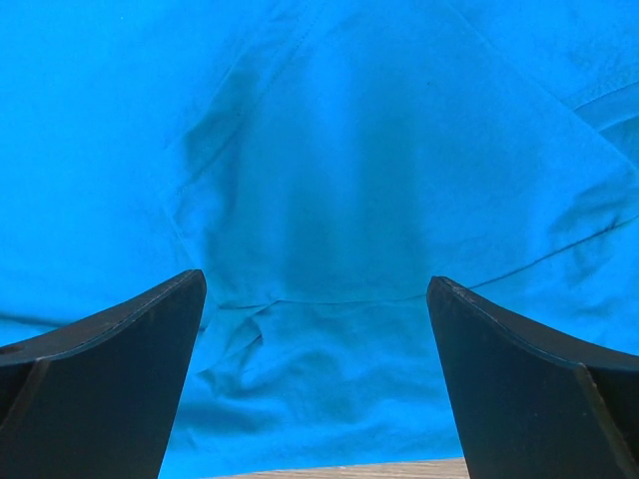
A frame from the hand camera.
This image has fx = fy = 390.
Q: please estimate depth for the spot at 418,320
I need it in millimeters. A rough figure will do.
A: 192 mm
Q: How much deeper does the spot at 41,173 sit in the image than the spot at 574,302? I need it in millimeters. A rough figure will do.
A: 34 mm
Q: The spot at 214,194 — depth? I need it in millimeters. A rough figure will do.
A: 199 mm
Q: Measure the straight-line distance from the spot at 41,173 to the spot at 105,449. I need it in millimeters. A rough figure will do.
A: 190 mm
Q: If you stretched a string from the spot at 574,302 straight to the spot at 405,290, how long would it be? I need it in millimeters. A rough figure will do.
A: 78 mm
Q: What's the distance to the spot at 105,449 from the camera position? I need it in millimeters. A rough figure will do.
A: 84 mm
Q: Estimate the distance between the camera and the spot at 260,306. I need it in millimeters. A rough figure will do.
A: 196 mm
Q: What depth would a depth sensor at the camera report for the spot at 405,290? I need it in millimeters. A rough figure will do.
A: 191 mm
